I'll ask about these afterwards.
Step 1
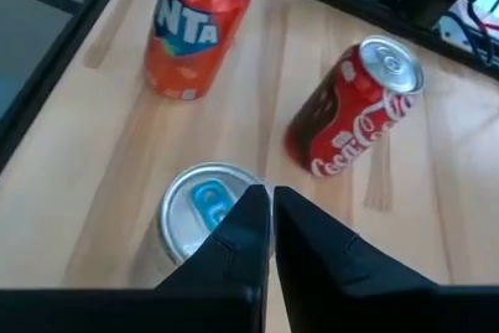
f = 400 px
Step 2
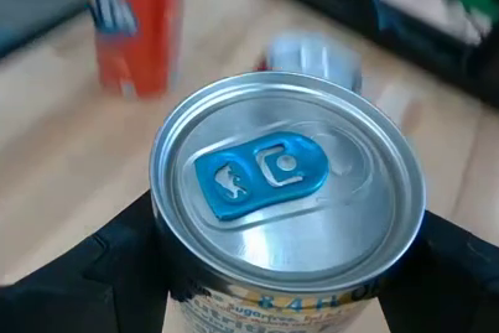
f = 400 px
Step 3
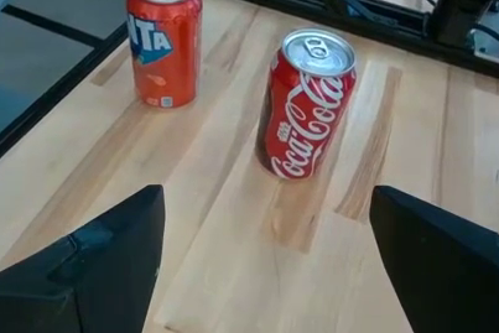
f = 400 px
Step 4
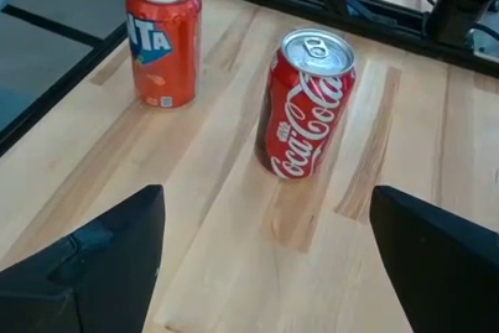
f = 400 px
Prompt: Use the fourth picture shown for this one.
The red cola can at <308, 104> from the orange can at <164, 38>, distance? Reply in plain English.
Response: Measured in 3D, the distance from the red cola can at <308, 104> to the orange can at <164, 38> is 5.4 in.

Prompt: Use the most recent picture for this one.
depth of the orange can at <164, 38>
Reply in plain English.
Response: The orange can at <164, 38> is at a depth of 13.4 in.

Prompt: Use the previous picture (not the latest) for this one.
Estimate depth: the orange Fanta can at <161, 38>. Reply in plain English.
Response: Seen from the camera, the orange Fanta can at <161, 38> lies at a depth of 13.4 in.

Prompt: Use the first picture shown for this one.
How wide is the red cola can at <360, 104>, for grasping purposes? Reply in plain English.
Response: The breadth of the red cola can at <360, 104> is about 2.4 in.

